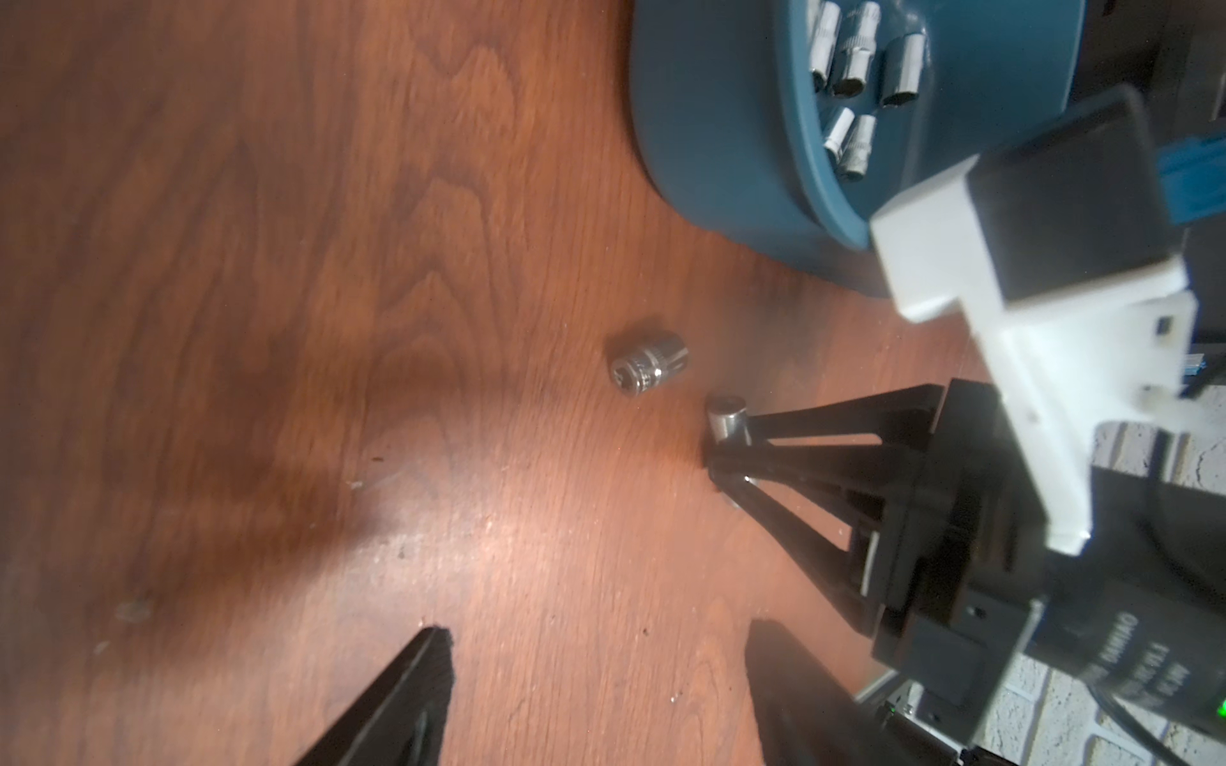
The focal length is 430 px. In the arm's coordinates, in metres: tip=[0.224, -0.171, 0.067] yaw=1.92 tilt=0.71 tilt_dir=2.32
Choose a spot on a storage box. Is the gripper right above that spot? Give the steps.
Storage box: at (717, 145)
Going straight down, the gripper lands at: (497, 525)
Offset right in the image: about 0.047 m
Offset up in the image: about 0.104 m
Image right, in the arm's axes = (cos(yaw), sin(yaw)) = (cos(1.92), sin(1.92)) = (-0.342, 0.940)
Image up, in the arm's axes = (-sin(yaw), cos(yaw)) = (-0.940, -0.342)
Move = offset right * image right + offset up * image up = 0.047 * (-0.342, 0.940) + 0.104 * (-0.940, -0.342) = (-0.114, 0.009) m
Goal = tip + move = (0.224, -0.171) + (-0.114, 0.009) = (0.110, -0.162) m
Length of the move = sqrt((-0.114)^2 + 0.009^2) = 0.114 m
Lined up (within 0.02 m)? 0.114 >= 0.02, so no
